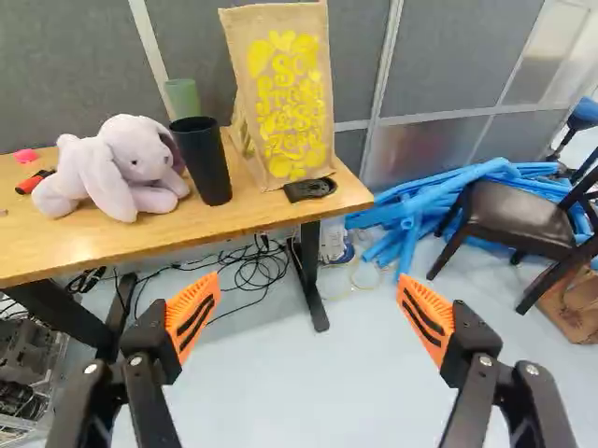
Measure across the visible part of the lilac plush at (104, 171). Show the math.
Actual size ≈ 15.5 cm
Edge pixels: (95, 136), (117, 220)
Size in the image = sqrt((117 - 95)^2 + (220 - 136)^2) = 87 px
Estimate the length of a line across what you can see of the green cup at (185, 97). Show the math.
Actual size ≈ 8.7 cm
Edge pixels: (168, 100), (198, 96)
Size in the image = sqrt((198 - 168)^2 + (100 - 96)^2) = 30 px
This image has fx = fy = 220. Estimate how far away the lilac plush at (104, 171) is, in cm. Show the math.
Depth = focal length * actual size / size in the image = 220 * 15.5 / 87 = 39.2 cm
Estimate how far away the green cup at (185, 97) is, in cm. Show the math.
Depth = focal length * actual size / size in the image = 220 * 8.7 / 30 = 63.8 cm
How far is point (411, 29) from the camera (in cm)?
100.1
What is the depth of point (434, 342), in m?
0.129
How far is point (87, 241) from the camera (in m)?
0.435
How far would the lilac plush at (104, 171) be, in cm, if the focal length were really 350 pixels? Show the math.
Depth = focal length * actual size / size in the image = 350 * 15.5 / 87 = 62.4 cm
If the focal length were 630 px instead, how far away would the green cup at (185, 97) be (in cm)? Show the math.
Depth = focal length * actual size / size in the image = 630 * 8.7 / 30 = 182.7 cm
